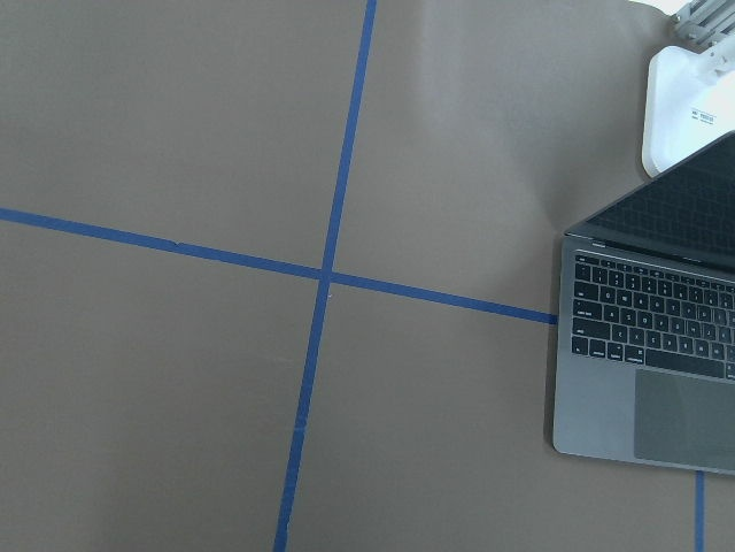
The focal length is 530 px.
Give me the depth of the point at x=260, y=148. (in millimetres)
506 millimetres
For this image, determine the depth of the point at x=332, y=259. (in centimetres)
49.8 centimetres
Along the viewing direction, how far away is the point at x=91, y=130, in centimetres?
47.7 centimetres
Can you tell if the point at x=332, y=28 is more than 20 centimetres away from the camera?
Yes
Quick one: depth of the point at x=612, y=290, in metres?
0.541 metres
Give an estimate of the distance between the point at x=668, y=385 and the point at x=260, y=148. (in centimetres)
46.5 centimetres
